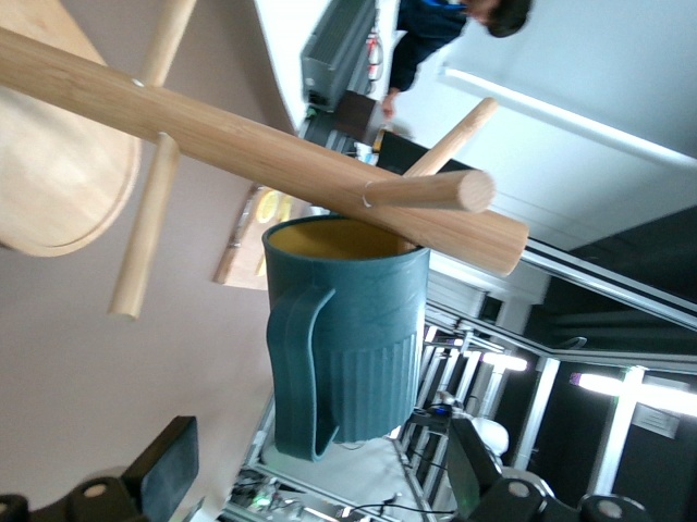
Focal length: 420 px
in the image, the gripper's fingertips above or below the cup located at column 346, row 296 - Below
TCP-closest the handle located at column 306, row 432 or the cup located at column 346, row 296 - The handle
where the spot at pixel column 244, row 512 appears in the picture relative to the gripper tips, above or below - Below
